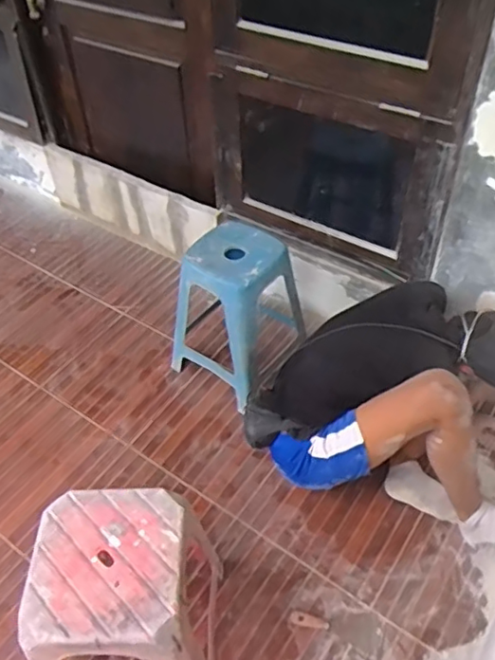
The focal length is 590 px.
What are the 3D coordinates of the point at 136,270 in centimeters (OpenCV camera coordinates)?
(-42.2, -22.5, 223.2)

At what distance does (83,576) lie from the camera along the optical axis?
1.06 m

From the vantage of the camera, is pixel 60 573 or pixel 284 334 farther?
pixel 284 334

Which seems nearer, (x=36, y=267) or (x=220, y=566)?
(x=220, y=566)

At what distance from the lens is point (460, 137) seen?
139.7 centimetres

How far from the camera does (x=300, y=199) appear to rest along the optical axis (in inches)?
80.14

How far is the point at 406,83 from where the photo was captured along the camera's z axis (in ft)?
4.57

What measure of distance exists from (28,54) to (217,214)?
97.5 cm

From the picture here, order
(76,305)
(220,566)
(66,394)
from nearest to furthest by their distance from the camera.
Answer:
(220,566) → (66,394) → (76,305)

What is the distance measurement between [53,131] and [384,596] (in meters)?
2.03

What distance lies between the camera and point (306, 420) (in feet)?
4.84

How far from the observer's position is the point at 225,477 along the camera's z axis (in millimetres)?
1683

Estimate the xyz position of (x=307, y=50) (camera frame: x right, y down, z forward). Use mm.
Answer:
(153, -713, 1504)

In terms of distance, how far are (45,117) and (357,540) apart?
1.98 metres

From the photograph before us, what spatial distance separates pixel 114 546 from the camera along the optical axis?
3.614ft

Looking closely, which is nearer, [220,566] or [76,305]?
[220,566]

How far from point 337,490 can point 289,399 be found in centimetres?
33.4

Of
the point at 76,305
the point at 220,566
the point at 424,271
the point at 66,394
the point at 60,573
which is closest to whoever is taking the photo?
the point at 60,573

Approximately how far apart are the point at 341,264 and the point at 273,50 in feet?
2.21

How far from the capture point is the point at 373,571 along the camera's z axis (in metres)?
1.50

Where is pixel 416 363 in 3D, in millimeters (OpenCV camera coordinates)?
(387, 76, 1369)

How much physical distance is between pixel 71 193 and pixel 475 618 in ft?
6.74

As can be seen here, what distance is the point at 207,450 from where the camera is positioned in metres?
1.74
